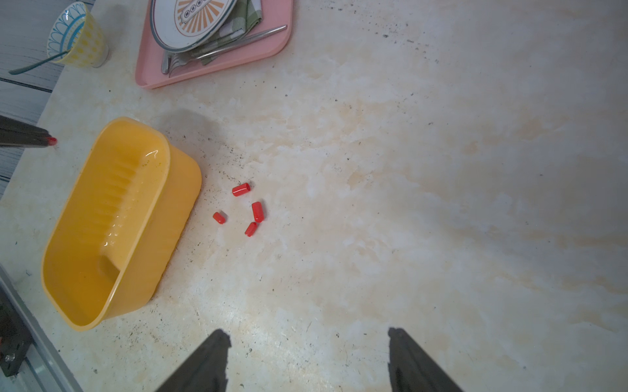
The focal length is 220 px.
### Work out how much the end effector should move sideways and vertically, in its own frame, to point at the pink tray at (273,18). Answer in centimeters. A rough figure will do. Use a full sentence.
In gripper coordinates, pointing the fingers straight at the pink tray at (273,18) calls for a shift of 6 cm left and 17 cm up.

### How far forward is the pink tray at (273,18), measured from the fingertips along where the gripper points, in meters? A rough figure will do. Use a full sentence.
Only counting the approach direction, the pink tray at (273,18) is forward of the fingertip plane by 0.34 m.

